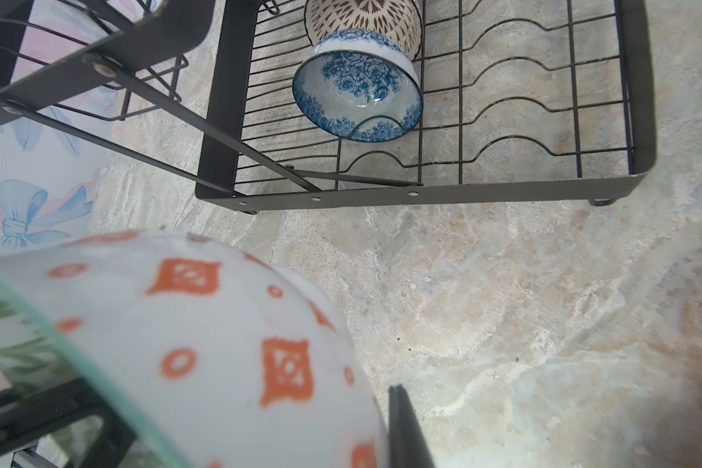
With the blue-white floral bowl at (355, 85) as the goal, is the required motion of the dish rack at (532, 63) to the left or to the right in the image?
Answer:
Left
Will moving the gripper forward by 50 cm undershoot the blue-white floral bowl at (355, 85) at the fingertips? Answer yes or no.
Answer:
No
